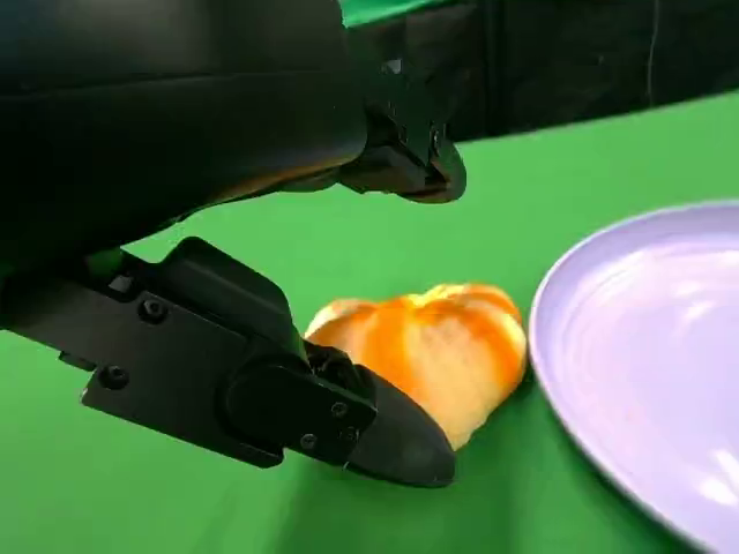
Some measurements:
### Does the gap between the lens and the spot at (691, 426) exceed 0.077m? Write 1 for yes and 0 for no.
1

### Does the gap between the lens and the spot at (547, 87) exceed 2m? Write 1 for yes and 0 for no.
0

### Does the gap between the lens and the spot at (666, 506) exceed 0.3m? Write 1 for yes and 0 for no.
0

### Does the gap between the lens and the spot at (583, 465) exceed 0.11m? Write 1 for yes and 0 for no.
1

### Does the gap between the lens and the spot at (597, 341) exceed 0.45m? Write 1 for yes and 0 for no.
0

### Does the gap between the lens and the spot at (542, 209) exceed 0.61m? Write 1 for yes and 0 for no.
0

